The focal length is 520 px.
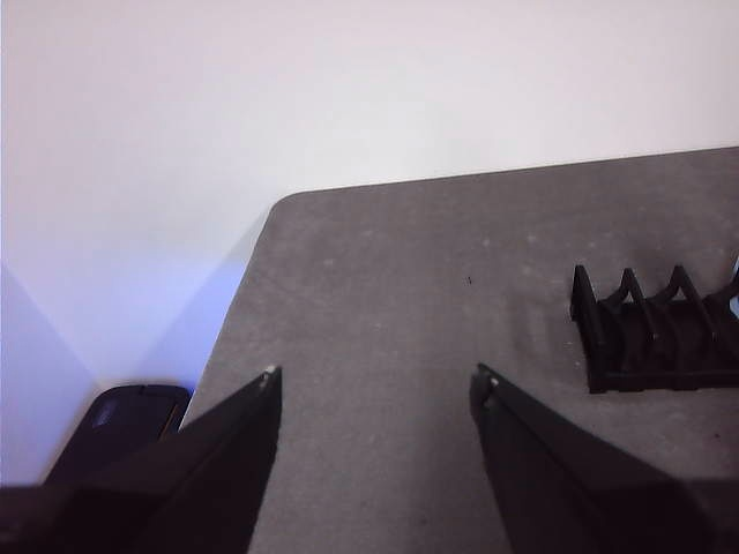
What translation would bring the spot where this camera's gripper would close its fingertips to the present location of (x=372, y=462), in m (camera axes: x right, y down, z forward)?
(-0.006, 0.161, 0.402)

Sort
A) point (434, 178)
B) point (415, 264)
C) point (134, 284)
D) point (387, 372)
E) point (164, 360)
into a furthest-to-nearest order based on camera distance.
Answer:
point (164, 360) > point (134, 284) > point (434, 178) > point (415, 264) > point (387, 372)

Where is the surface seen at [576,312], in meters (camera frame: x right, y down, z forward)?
(0.236, 0.041, 0.626)

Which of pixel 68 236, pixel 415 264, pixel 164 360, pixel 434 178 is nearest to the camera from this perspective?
pixel 415 264

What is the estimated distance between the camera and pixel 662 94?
2.665 feet

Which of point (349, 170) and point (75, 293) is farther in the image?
point (75, 293)

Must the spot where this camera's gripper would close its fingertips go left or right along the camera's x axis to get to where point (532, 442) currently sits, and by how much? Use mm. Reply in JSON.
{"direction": "right", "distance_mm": 27}

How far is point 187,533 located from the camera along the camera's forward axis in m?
0.082

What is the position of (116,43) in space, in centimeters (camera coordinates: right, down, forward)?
(-40.2, -36.0, 80.6)

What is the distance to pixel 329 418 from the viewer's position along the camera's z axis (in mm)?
583

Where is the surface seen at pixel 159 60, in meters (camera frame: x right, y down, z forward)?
(-0.340, -0.339, 0.820)

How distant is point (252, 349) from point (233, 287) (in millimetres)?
466

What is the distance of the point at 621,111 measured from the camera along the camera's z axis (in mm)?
836

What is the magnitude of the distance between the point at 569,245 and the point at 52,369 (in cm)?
113.7

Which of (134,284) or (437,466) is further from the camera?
(134,284)

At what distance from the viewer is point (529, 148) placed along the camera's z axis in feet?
2.911

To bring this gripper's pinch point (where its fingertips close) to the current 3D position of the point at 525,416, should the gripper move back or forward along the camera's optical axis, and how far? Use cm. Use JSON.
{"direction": "back", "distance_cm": 3.2}

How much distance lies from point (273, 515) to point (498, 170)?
0.662m

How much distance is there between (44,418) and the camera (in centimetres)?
119.4

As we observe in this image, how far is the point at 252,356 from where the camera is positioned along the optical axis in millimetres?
674

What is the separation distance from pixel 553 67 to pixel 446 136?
0.628ft

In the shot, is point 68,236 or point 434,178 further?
point 68,236

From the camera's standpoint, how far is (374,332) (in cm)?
66.9

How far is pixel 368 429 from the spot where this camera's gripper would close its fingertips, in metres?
0.452

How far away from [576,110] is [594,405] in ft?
1.657

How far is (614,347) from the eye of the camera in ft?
1.861

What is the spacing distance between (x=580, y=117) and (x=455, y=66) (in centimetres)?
22.0
